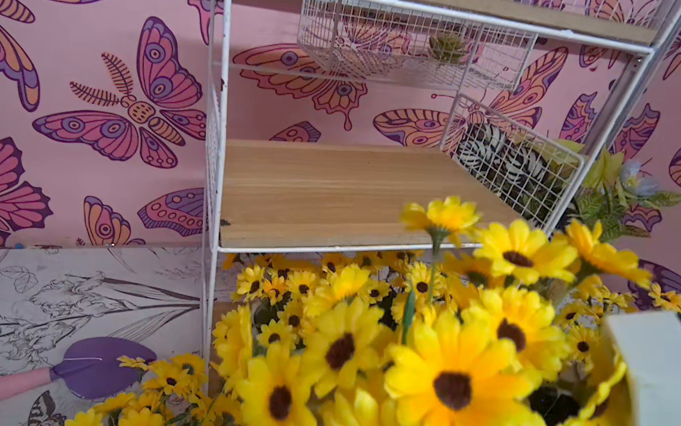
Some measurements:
Input: Estimate how far from the lens the surface at <106, 347> is.
a: 9.1 inches
b: 16.9 inches
Output: b
Input: Estimate how far from the lens the surface at <196, 154> is.
a: 24.5 inches
b: 46.9 inches
c: 89.6 inches
Output: a
Input: Estimate how far from the lens the surface at <292, 288> is.
a: 9.4 inches
b: 15.4 inches
c: 5.8 inches
Output: b
Input: Estimate how far from the lens the surface at <184, 186> is.
a: 25.2 inches
b: 46.7 inches
c: 86.5 inches
d: 13.6 inches
Output: a
Input: Estimate how far from the lens the surface at <188, 381> is.
a: 6.2 inches
b: 23.0 inches
c: 11.9 inches
Output: c
Input: Estimate how far from the lens the surface at <104, 316> is.
a: 19.3 inches
b: 35.4 inches
Output: a
